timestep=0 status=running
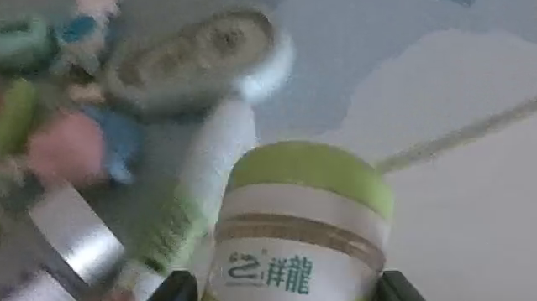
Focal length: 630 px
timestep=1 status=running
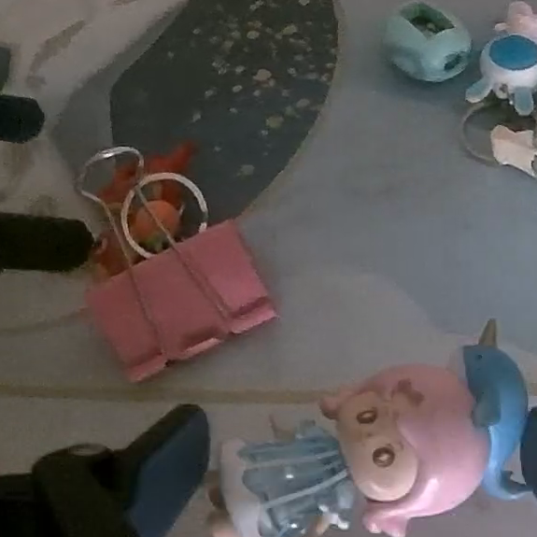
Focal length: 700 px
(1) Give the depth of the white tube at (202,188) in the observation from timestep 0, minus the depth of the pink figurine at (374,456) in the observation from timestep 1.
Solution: 9.6 centimetres
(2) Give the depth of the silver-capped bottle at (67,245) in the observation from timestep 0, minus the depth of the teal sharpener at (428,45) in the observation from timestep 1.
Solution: -4.2 centimetres
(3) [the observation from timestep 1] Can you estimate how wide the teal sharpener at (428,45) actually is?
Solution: 3.4 centimetres
